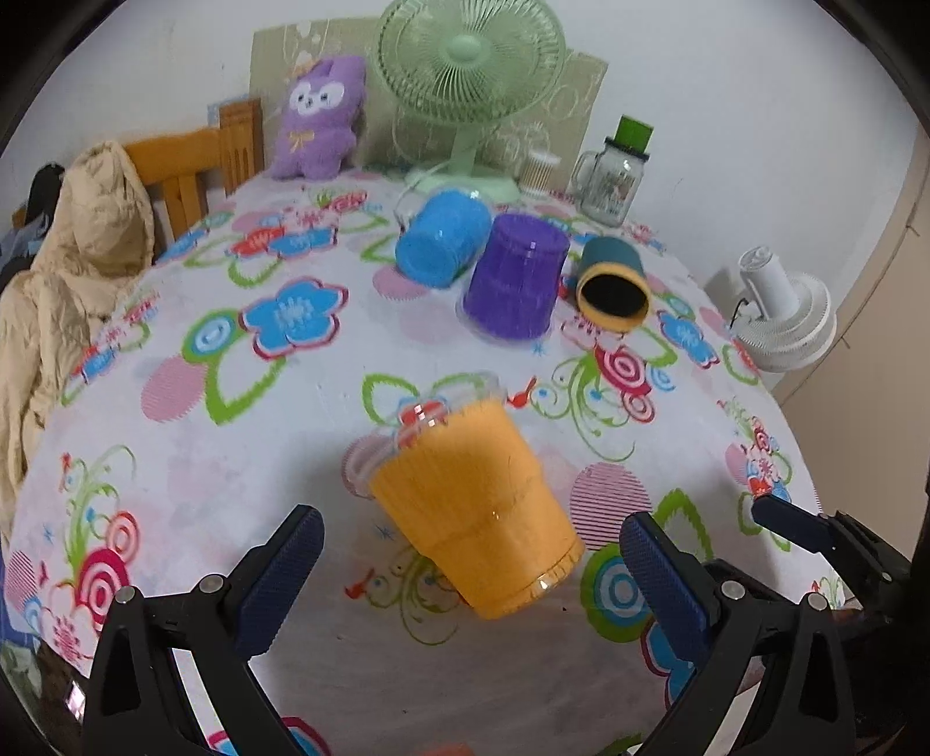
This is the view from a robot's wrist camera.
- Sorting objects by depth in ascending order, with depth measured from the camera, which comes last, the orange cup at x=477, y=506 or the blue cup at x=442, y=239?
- the blue cup
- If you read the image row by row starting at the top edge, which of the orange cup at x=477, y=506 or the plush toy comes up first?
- the plush toy
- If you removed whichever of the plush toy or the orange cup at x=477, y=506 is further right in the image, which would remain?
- the plush toy
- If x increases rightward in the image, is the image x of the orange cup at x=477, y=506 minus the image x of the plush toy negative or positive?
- positive
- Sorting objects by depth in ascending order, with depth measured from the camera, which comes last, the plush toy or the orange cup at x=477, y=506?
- the plush toy
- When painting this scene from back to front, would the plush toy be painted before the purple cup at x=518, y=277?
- yes
